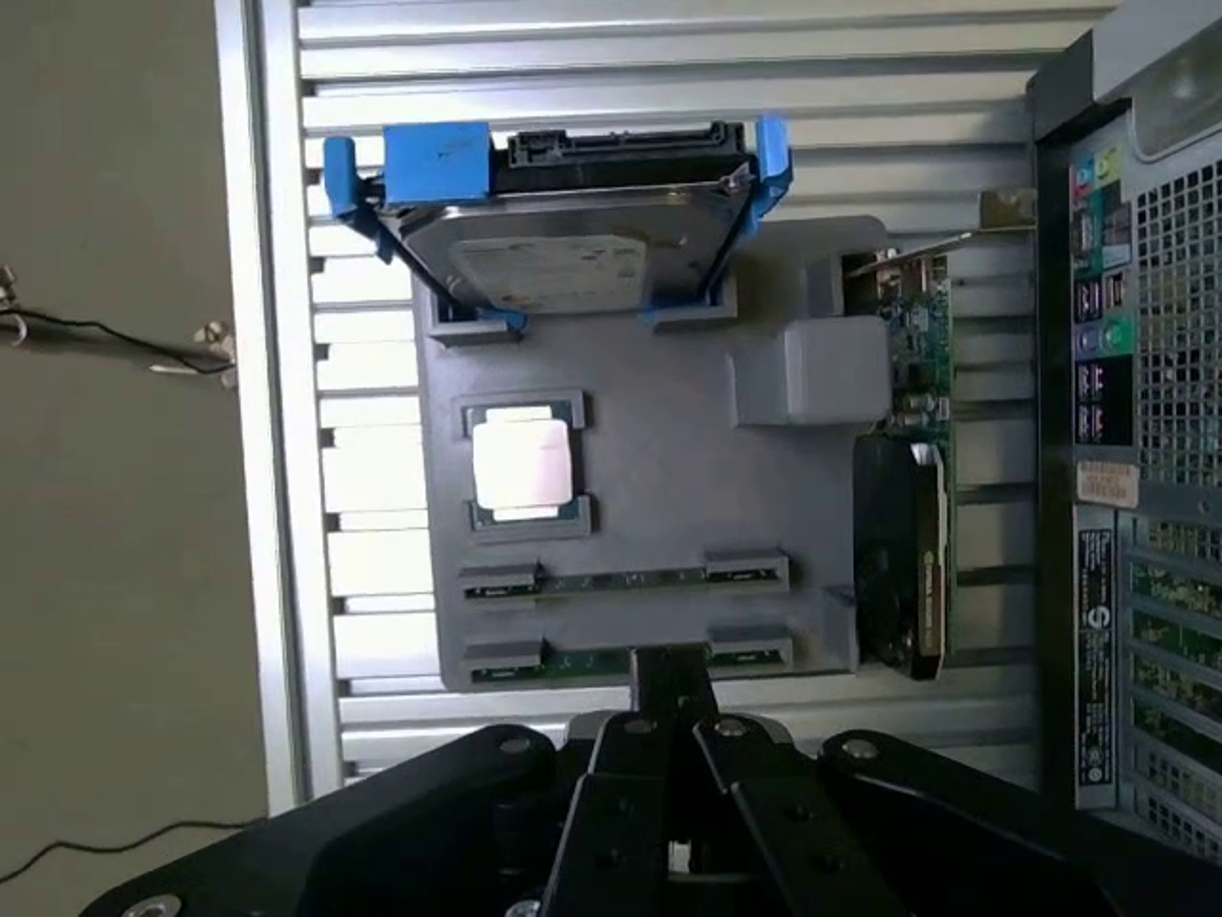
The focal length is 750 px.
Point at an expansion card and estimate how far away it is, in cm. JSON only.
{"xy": [898, 572], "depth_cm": 28.7}
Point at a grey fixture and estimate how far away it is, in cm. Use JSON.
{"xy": [766, 495], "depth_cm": 34.5}
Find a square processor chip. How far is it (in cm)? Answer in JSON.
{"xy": [524, 465], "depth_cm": 33.0}
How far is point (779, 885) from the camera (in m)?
0.071
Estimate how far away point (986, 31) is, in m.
0.346
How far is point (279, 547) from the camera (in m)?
0.354
